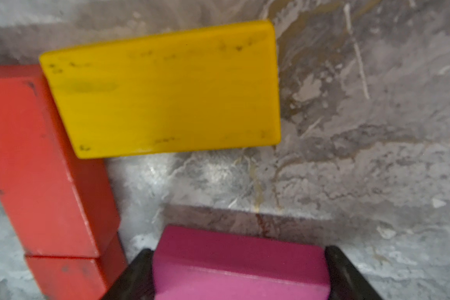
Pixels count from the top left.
Prompt: Which is more near to the fingers, the light pink block at (244, 282) or the yellow block at (179, 91)?
Response: light pink block

